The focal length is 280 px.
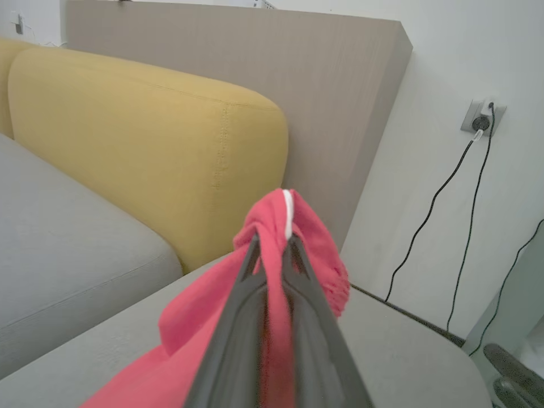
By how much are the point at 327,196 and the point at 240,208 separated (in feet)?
0.871

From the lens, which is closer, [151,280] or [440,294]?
[151,280]

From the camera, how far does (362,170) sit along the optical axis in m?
0.864

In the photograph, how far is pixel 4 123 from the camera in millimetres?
1124

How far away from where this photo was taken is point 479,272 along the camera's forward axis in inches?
33.33

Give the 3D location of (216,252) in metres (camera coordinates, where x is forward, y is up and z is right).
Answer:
(0.690, -0.122, -0.138)

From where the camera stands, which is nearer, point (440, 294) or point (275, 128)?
point (275, 128)

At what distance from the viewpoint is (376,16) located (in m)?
0.828

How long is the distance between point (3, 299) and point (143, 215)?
1.171 ft

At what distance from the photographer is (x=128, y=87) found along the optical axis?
689 millimetres

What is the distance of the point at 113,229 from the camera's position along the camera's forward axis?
591 mm

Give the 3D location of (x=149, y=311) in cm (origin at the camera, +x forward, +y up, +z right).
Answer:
(39.6, -15.7, -17.9)

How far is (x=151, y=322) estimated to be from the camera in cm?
37.3

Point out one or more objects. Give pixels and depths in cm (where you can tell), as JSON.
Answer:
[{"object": "white wall", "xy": [506, 57], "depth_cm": 69.4}, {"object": "red garment", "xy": [183, 335]}]

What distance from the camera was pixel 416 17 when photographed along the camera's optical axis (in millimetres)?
777

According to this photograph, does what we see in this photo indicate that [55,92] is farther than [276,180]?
Yes

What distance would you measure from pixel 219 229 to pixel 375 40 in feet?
1.880

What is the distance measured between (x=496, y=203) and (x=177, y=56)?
1119mm
